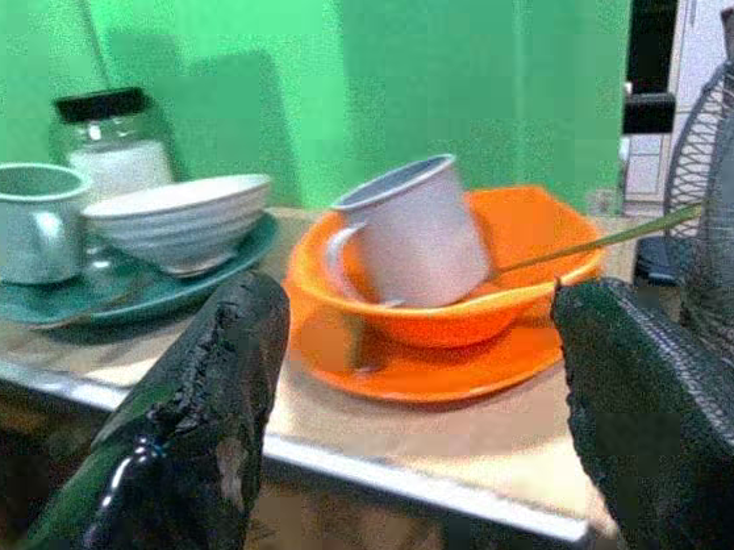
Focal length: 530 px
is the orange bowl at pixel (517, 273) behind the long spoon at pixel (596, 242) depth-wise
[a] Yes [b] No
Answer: a
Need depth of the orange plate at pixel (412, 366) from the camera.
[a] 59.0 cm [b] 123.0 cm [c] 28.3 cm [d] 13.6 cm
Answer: c
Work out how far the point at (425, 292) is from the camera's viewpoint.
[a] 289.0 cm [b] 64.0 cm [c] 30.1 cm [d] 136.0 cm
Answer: c
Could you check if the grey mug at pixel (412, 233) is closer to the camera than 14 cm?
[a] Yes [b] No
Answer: b
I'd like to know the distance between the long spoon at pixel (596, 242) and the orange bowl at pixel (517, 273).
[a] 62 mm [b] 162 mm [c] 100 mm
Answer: a
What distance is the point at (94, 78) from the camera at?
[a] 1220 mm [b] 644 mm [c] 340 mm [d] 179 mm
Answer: b
